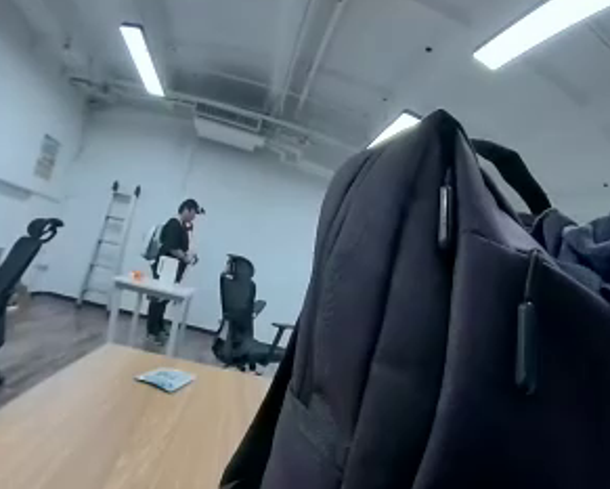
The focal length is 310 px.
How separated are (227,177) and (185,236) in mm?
1446

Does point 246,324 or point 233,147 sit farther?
point 233,147

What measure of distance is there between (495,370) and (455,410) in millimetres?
23

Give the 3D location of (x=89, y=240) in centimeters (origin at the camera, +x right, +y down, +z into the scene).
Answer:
(-308.6, -23.2, 423.1)

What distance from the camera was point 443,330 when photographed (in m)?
0.117

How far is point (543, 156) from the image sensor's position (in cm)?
378.2

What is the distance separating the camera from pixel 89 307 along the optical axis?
4.127m

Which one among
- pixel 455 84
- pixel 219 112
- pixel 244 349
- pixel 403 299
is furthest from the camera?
pixel 219 112

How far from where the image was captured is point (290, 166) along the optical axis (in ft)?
16.125

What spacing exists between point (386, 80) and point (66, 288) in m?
4.964

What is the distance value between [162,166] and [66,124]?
1.495 meters

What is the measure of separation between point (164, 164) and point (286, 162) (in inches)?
68.81

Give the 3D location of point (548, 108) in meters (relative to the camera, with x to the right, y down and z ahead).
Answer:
(2.550, -1.662, 3.059)

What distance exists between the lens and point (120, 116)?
4581mm

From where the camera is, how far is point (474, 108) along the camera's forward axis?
3.582 m

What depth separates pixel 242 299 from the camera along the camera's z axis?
240.2 centimetres

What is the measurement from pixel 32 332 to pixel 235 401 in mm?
3244

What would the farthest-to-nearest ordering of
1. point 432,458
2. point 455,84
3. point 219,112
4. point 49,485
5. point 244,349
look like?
point 219,112
point 455,84
point 244,349
point 49,485
point 432,458

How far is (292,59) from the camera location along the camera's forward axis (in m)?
3.489

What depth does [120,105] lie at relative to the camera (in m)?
4.599

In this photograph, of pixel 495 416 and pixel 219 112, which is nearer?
pixel 495 416

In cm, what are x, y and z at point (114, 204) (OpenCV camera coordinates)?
(-271.4, -70.6, 438.7)

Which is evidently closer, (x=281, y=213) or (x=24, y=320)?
(x=24, y=320)
